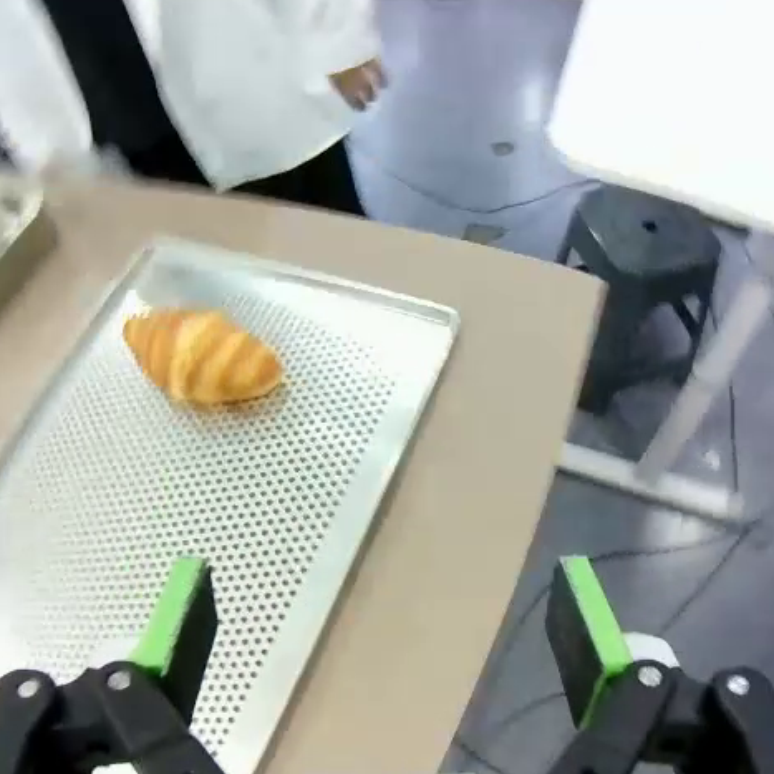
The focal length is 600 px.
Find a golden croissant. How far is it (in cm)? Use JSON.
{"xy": [194, 353], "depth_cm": 41.2}
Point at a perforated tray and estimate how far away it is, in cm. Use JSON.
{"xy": [118, 481], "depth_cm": 41.6}
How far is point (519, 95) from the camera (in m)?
2.107
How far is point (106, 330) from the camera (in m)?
0.494
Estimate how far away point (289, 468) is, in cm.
40.9
